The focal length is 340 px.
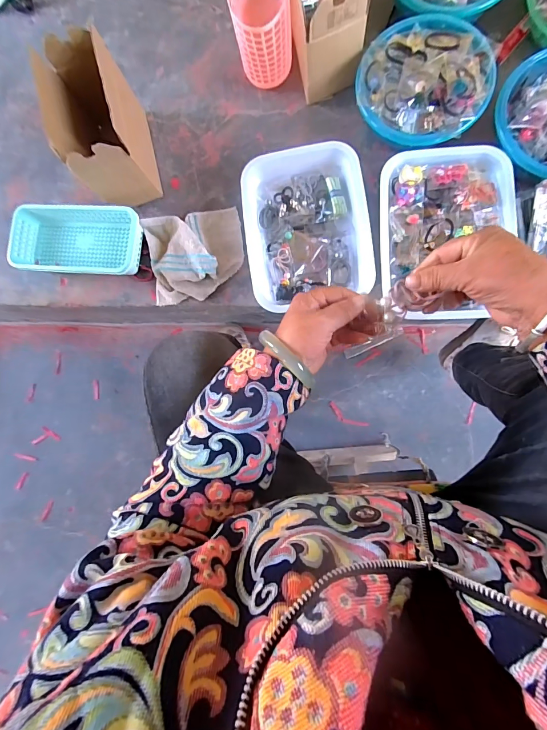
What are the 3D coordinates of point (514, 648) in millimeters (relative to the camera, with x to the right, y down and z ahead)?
(93, 110, 133)

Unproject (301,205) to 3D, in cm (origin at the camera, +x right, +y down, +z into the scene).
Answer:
(5.2, -30.0, 64.8)

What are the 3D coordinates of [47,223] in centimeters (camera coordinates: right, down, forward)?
(-47.3, -29.7, 71.7)

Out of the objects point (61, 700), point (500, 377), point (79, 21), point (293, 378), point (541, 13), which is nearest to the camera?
point (61, 700)

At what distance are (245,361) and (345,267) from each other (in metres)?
0.383

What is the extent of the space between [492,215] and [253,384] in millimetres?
544

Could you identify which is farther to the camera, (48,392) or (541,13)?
(48,392)

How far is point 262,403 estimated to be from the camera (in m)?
0.321

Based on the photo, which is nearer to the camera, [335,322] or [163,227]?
[335,322]

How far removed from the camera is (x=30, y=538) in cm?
96.6

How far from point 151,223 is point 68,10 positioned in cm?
55.1

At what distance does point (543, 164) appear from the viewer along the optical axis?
0.582m

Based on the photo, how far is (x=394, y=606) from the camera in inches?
6.72

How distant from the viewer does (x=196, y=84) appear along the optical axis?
0.718 meters

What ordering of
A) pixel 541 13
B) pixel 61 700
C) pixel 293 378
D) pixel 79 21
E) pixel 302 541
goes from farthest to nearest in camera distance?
pixel 79 21 → pixel 541 13 → pixel 293 378 → pixel 302 541 → pixel 61 700

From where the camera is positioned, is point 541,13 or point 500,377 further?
point 541,13

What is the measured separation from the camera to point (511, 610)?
0.468 feet

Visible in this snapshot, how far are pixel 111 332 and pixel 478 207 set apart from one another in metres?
0.845

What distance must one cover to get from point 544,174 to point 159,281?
28.15 inches

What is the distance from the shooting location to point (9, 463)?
2.955ft

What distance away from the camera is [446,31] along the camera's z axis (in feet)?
1.947

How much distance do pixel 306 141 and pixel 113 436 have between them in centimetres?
81.7

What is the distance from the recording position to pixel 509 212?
570 millimetres
